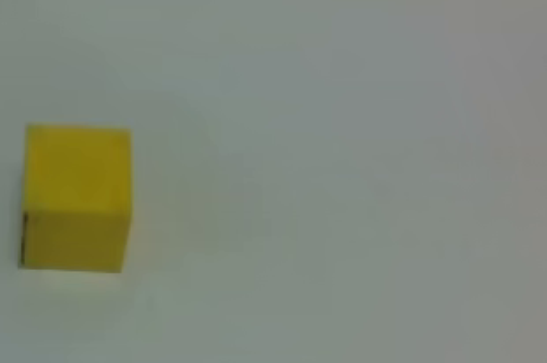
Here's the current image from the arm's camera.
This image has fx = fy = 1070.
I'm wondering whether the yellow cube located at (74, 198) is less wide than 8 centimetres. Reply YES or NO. YES
